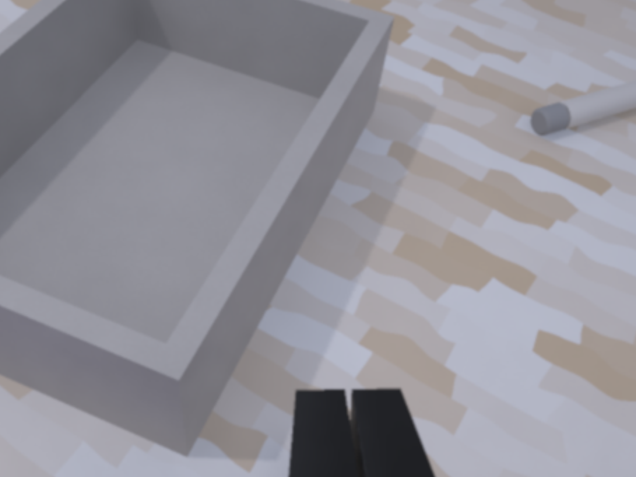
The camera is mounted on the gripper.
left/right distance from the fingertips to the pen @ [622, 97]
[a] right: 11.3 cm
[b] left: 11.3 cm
[a] right: 11.3 cm
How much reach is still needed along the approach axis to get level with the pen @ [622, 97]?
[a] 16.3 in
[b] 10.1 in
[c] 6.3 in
[c] 6.3 in
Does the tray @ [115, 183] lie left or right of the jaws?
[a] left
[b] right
[a] left
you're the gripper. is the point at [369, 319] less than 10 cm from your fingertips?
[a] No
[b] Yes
[b] Yes
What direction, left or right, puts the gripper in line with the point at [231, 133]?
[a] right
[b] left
[b] left
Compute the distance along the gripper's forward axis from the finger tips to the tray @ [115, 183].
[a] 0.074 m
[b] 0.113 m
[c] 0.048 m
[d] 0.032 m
[b] 0.113 m
